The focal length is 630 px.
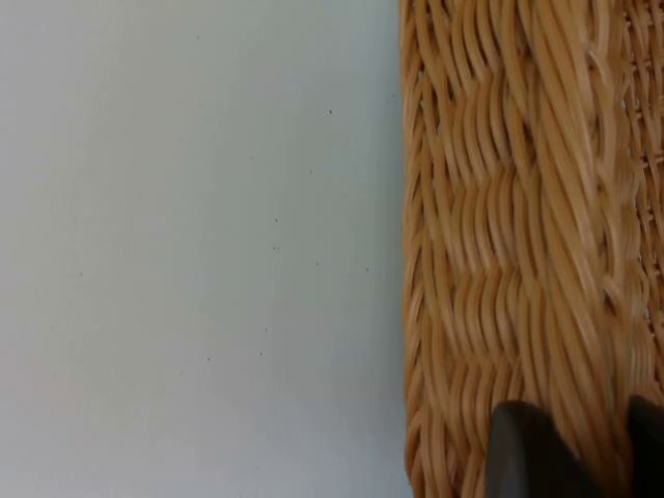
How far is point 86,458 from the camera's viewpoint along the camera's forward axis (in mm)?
203

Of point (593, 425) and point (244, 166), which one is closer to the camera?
point (593, 425)

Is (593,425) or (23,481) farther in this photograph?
(23,481)

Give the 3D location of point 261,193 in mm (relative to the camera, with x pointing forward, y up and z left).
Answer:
(248, 26, 29)

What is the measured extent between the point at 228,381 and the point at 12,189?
9.6 centimetres

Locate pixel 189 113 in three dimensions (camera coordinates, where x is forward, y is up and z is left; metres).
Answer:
(0.249, 0.057, 0.057)

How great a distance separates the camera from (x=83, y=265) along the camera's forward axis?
0.214m

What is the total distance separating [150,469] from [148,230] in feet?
0.270

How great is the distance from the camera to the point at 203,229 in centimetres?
24.4

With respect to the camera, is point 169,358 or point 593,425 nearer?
point 593,425

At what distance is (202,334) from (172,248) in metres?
0.034

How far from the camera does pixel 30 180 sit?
208 millimetres

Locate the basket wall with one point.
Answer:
(499,259)

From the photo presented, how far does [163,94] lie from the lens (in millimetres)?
244

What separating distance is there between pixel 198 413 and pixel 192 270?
5.2 cm

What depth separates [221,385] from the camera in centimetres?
23.1

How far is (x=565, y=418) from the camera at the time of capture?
0.112 m

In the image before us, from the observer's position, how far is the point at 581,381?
0.110m
